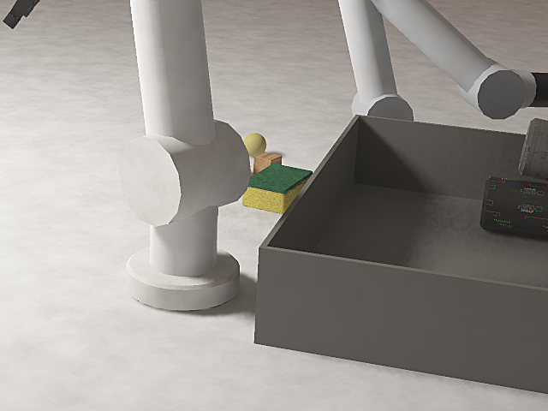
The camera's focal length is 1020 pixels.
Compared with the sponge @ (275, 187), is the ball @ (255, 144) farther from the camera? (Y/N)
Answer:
Y
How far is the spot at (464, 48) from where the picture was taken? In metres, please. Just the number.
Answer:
1.68
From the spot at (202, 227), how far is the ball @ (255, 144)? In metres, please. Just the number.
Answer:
0.58
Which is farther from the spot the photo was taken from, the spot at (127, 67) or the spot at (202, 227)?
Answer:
spot at (127, 67)
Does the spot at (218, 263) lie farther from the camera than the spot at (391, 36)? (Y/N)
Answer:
N
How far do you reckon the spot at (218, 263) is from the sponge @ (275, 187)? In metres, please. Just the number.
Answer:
0.29
